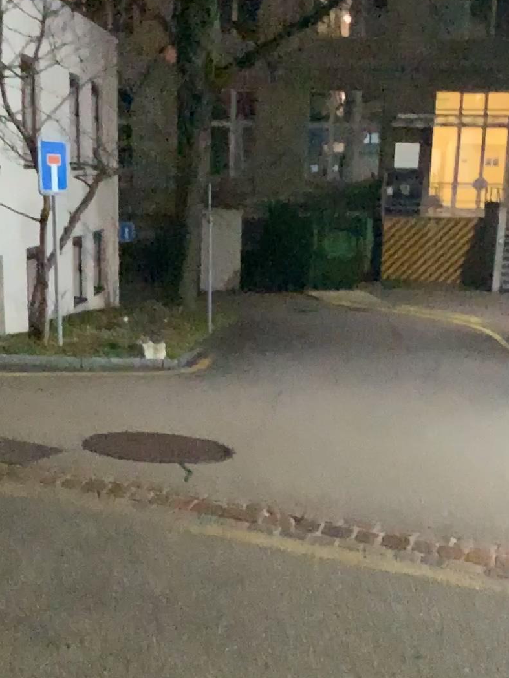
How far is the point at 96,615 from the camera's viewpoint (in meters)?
3.91

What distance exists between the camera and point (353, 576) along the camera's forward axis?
450 cm

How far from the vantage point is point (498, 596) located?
4367mm

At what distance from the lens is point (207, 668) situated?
3517 mm
